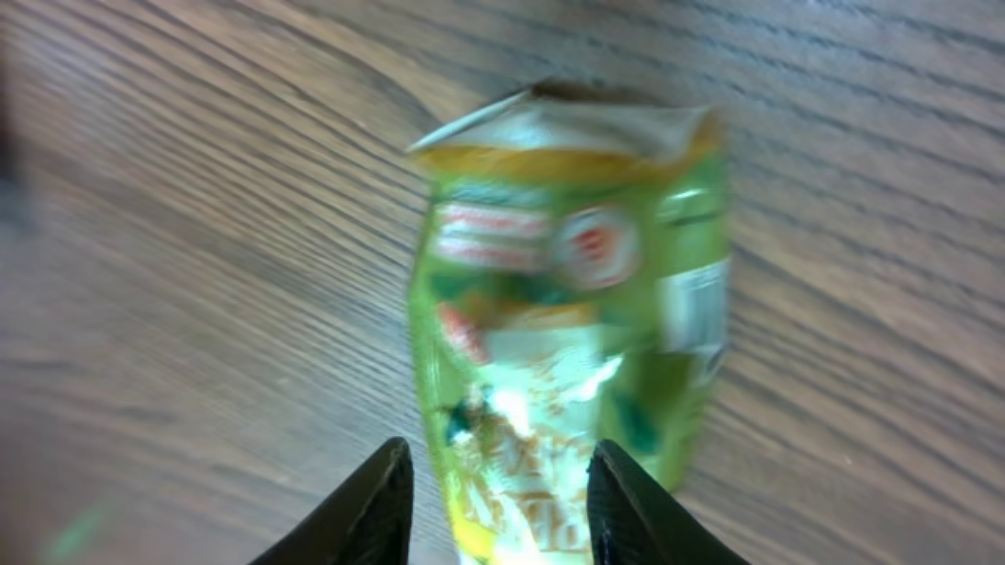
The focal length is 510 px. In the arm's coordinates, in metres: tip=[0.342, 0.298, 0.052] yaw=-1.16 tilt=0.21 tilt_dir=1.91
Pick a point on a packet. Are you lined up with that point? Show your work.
Packet: pixel (567, 297)
Spot straight below the gripper: (516, 402)
Error right in the image ≈ 0.009 m
Error up in the image ≈ 0.023 m
Image right, in the arm's axes = (cos(yaw), sin(yaw)) = (cos(-1.16), sin(-1.16)) = (0.399, -0.917)
Image up, in the arm's axes = (-sin(yaw), cos(yaw)) = (0.917, 0.399)
Move = error right × image right + error up × image up = 0.009 × (0.399, -0.917) + 0.023 × (0.917, 0.399) = (0.025, 0.001) m
Goal = tip + move = (0.342, 0.298) + (0.025, 0.001) = (0.367, 0.299) m
Distance to move = √(0.025² + 0.001²) = 0.025 m
Lined up (within 0.02 m)? 0.025 ≥ 0.02, so no
